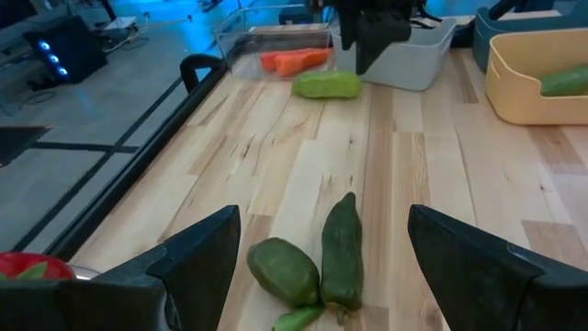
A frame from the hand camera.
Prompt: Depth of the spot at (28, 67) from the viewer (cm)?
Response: 289

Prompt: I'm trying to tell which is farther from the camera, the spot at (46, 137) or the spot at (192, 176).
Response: spot at (46, 137)

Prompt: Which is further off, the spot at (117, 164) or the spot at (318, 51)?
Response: spot at (117, 164)

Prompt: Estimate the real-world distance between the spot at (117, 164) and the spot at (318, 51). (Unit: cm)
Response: 175

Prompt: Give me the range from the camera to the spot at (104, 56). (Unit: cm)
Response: 319

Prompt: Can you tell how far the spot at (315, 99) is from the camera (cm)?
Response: 53

